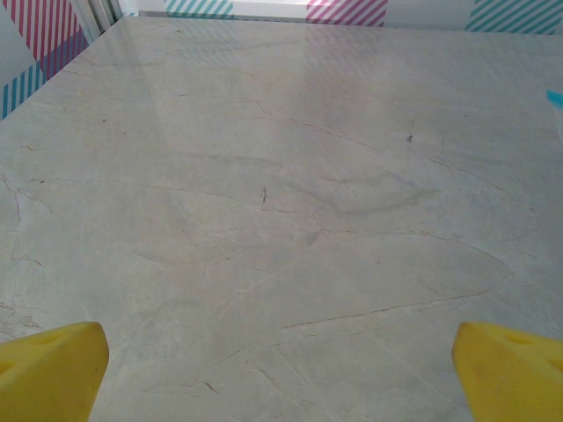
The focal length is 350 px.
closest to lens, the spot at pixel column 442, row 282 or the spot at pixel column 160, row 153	The spot at pixel column 442, row 282.
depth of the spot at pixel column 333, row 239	189mm.
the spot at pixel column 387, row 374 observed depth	144mm.
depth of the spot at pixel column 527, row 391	68mm.
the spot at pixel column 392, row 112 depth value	263mm.
